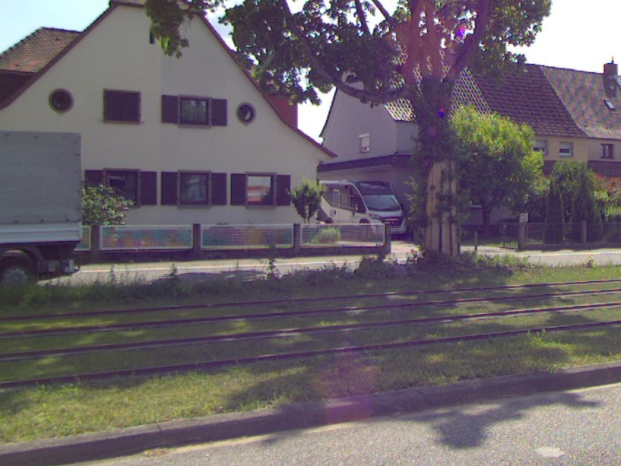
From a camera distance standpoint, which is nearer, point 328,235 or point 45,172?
point 45,172

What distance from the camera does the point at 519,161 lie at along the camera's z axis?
33.5 metres

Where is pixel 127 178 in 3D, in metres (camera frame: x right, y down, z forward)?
(-7.51, -2.24, 32.69)

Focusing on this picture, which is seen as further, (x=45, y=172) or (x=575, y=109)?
(x=575, y=109)

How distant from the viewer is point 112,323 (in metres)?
10.2

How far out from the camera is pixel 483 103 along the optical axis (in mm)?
40383

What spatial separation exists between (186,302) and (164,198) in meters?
17.2

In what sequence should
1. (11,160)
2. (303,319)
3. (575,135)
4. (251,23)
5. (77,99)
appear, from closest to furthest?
(303,319), (11,160), (251,23), (77,99), (575,135)

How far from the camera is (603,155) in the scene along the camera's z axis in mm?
42810

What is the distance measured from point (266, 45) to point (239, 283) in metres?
6.07

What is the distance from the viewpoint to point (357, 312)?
10750 millimetres

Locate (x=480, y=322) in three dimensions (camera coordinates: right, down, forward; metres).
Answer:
(2.17, 1.10, 9.41)

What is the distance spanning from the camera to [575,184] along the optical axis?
29860 millimetres

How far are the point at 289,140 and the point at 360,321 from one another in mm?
21442

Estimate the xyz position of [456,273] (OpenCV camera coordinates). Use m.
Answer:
(3.05, 0.81, 15.34)

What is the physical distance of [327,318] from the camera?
32.0 feet

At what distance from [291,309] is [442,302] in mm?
2494

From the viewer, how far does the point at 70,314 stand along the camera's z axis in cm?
1112

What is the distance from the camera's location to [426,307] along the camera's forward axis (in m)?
10.9

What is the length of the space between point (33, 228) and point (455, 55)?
33.2ft

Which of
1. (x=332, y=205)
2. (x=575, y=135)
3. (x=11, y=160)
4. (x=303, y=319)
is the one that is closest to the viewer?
(x=303, y=319)

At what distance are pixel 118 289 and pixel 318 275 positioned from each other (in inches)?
144

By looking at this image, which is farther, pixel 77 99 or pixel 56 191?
pixel 77 99
